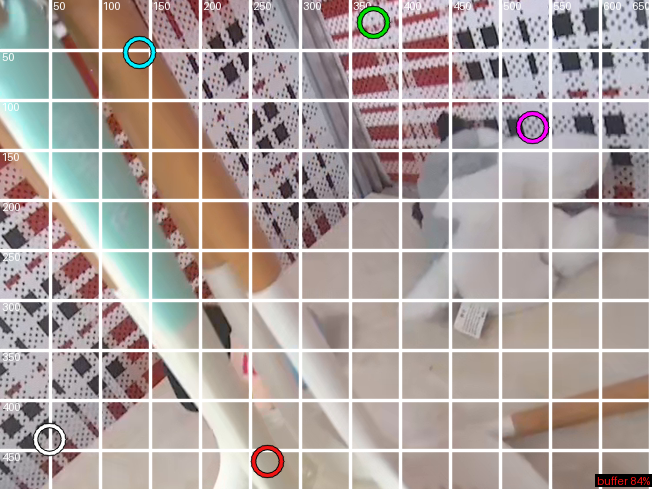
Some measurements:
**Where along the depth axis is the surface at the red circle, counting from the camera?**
23.2 cm

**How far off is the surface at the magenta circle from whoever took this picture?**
71.4 cm

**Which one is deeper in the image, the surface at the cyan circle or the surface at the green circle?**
the surface at the green circle

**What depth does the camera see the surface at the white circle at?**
71.6 cm

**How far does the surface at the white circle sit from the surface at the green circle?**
64.2 cm

